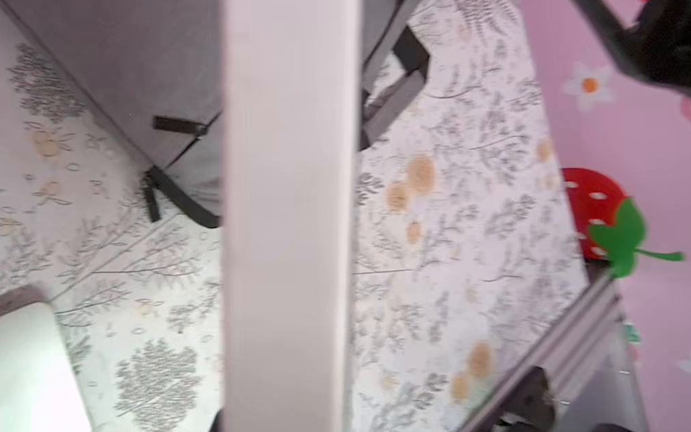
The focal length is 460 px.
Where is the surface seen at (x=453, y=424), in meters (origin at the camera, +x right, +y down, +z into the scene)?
(0.101, 0.189, 0.503)

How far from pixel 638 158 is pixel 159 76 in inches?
23.47

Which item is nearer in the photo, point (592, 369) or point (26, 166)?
point (26, 166)

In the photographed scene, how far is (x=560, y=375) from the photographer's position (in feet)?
2.07

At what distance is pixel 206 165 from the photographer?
0.954ft

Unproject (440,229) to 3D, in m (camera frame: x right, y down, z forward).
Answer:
(0.091, 0.010, 0.490)

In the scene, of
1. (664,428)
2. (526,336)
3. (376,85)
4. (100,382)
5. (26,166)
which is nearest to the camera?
(26,166)

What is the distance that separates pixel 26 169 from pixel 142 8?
11.6 centimetres

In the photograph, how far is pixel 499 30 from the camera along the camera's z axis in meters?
0.56

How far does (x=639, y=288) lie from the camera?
0.70 meters

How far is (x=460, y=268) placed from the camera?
20.07 inches

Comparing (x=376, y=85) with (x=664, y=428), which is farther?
(x=664, y=428)

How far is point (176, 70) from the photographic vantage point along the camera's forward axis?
27.2 cm

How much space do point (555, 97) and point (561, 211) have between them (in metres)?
0.15

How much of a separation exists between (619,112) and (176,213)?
0.56m

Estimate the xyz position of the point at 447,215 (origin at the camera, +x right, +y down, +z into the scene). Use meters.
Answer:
(0.100, -0.004, 0.496)

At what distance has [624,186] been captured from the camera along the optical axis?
65.3 centimetres

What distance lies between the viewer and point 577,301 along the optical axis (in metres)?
0.66

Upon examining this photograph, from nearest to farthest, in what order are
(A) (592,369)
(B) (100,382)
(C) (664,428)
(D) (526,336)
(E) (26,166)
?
(E) (26,166)
(B) (100,382)
(D) (526,336)
(A) (592,369)
(C) (664,428)

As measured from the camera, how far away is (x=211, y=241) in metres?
0.33

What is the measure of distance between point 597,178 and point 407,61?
363 mm

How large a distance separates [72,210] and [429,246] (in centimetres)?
32.8

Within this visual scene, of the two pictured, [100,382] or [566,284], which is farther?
[566,284]
